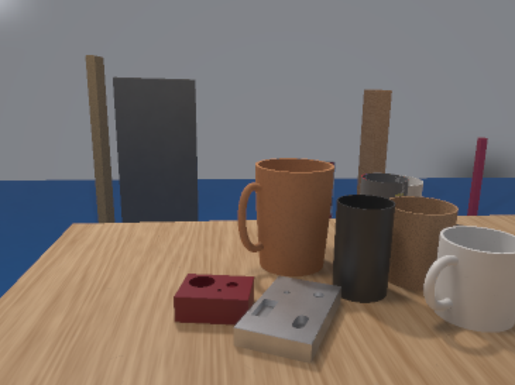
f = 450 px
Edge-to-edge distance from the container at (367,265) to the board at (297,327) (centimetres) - 0.8 centimetres
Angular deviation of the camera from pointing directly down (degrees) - 76°
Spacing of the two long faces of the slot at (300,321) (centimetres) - 1.2 centimetres
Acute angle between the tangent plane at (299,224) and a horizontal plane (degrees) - 87°
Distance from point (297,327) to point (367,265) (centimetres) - 10.9 centimetres
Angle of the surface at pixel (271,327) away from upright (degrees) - 89°
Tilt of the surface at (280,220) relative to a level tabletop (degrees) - 87°
